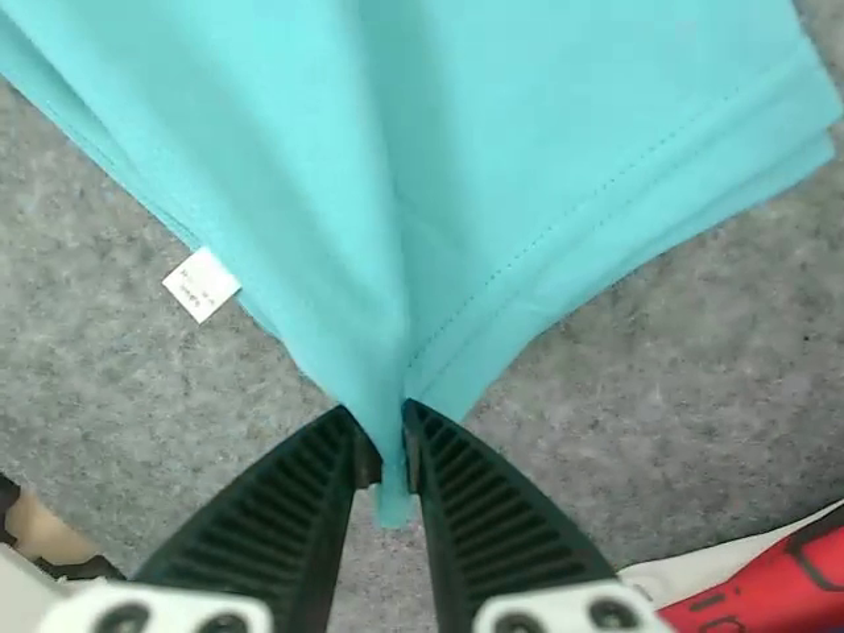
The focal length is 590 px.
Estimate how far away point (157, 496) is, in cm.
20.4
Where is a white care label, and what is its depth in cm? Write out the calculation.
Pixel: (202, 285)
Opposite edges: (182, 263), (220, 305)
Apparent size = sqrt((220 - 182)^2 + (305 - 263)^2) = 57 px
Actual size: about 1.5 cm
Depth = focal length * actual size / apparent size = 590 * 1.5 / 57 = 15.5 cm
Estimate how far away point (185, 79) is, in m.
0.127
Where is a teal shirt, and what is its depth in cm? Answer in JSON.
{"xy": [435, 158], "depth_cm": 14.4}
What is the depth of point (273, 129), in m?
0.131
